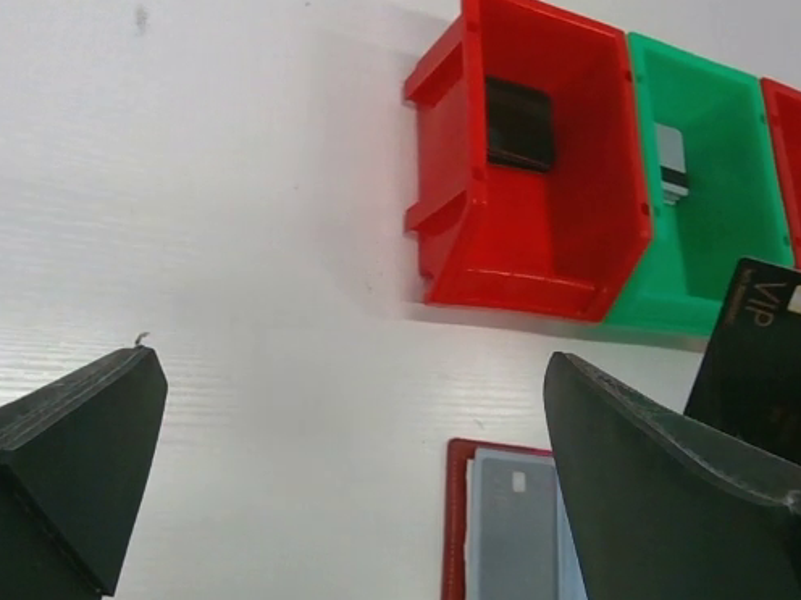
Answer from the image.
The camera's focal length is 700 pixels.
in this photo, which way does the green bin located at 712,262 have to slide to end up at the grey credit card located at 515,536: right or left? left
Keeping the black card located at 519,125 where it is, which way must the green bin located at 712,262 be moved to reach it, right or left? left
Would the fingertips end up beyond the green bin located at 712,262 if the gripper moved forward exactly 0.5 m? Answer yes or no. Yes.
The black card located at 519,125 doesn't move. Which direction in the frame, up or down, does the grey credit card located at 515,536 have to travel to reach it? up
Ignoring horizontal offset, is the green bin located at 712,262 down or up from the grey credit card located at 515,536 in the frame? up
